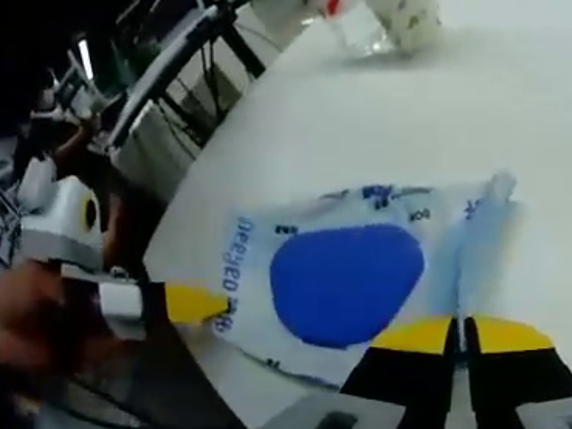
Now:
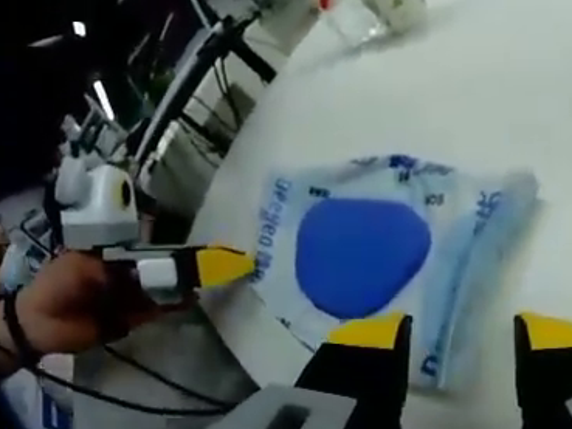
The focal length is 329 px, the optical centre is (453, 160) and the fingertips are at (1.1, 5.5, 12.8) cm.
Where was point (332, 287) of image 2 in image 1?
[317, 319]
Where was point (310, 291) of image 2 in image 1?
[293, 326]
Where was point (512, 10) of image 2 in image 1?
[535, 53]
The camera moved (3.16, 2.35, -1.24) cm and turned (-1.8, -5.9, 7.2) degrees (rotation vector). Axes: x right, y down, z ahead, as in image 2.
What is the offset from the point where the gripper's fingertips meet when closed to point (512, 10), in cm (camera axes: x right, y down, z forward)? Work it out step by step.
Same point in image 1: (535, 53)
Lens distortion: large, but it mostly cancels out here
Corrected for the turn = (535, 53) rotated by (1.8, 5.9, -7.2) degrees = (558, 26)
Disparity in x = 558 - 512 = 46 px
Pixels from centre = 558 - 453 = 105 px
Depth = (focal length * move right - pixels from centre * move ahead) / disparity = (329 * 3.16 - 105 * (-1.24)) / 46 = (1039.64 - (-130.2)) / 46 = 1169.84 / 46 = 25.4 cm
Right of the camera: about 5.0 cm
Down from the camera: about -12.7 cm
Offset = (right, down, depth) - fingertips = (5.0, -12.7, 25.4) - (1.1, 5.5, 12.8) = (3.9, -18.2, 12.6) cm
Between the fingers? no
